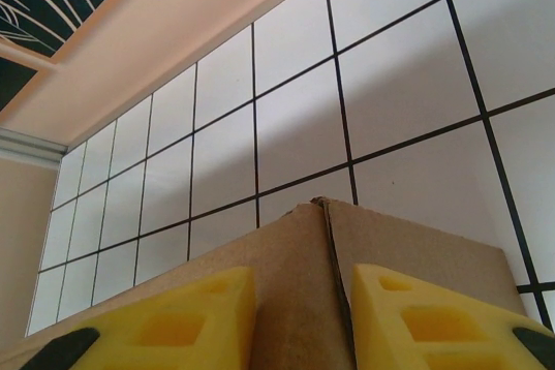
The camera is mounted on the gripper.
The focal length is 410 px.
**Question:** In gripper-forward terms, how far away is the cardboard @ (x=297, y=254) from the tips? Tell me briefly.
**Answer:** The gripper's remaining advance to be level with the cardboard @ (x=297, y=254) is 0.7cm.

